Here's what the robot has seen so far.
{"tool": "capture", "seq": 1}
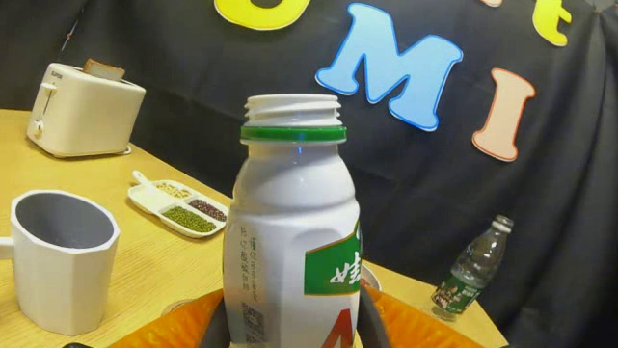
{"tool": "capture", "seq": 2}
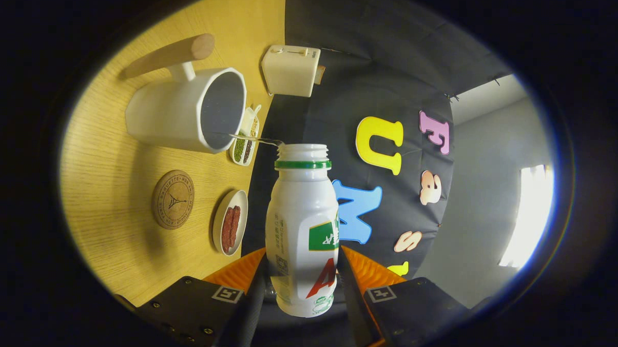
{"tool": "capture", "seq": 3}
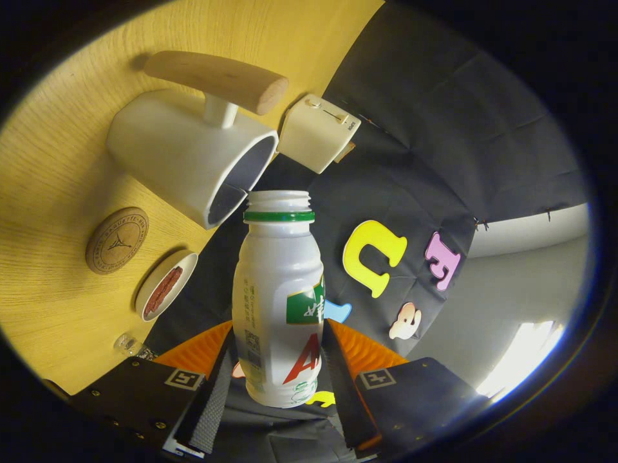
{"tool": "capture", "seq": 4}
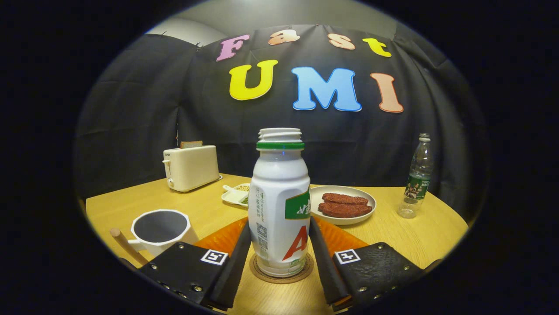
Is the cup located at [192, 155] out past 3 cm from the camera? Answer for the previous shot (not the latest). Yes.
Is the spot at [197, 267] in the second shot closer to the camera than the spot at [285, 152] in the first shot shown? No.
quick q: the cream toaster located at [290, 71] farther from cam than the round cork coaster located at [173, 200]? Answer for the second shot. Yes.
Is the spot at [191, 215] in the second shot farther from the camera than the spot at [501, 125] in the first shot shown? No.
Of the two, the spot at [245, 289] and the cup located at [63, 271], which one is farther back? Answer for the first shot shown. The cup located at [63, 271].
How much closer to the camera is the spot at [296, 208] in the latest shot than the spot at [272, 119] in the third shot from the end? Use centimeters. 60.8 cm.
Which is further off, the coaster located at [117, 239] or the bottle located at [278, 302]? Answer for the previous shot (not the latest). The coaster.
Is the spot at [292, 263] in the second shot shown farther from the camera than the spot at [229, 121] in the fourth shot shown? No.
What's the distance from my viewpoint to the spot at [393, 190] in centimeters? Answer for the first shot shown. 73.3 cm.
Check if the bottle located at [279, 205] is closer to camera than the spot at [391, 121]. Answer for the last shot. Yes.
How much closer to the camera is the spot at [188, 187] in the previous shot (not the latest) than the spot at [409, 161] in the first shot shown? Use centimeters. 63.8 cm.
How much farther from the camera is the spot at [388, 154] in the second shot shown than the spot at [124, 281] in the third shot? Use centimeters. 57.0 cm.
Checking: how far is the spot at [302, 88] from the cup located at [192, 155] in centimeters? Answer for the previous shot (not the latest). 46.7 cm.
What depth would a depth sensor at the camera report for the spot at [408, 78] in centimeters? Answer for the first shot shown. 70.1 cm.
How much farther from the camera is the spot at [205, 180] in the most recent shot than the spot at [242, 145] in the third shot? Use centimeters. 40.0 cm.
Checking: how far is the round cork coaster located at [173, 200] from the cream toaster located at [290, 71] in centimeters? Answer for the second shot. 45.0 cm.
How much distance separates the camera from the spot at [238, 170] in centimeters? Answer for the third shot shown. 14.6 cm.
